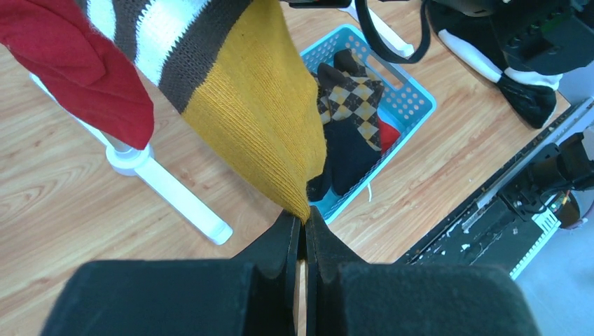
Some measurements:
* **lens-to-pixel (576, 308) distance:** 508 millimetres
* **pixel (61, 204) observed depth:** 402 millimetres
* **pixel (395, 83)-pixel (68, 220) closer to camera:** Pixel (68, 220)
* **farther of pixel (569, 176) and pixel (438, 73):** Pixel (438, 73)
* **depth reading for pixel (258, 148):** 98 millimetres
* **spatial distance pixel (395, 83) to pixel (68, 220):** 527 millimetres
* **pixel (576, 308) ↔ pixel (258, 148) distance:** 675 millimetres
